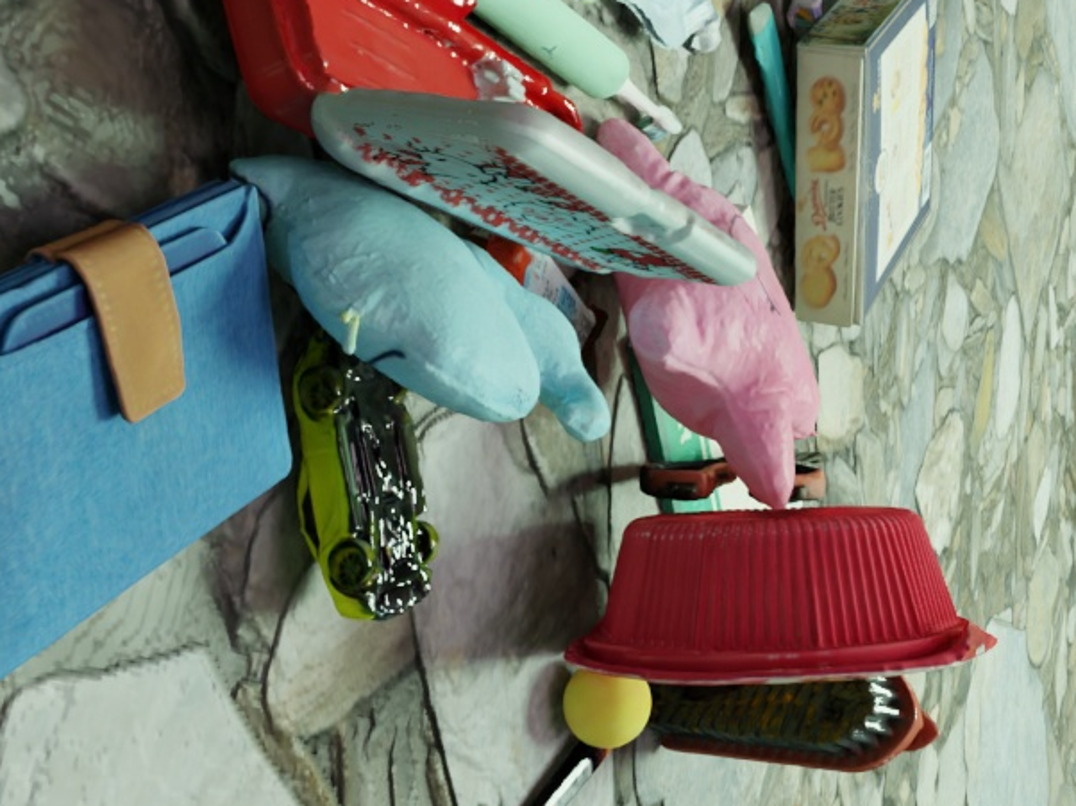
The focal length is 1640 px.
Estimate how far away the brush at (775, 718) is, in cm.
82.9
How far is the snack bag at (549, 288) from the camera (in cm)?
68.5
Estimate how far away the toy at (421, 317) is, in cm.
55.8
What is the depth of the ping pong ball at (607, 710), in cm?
75.0
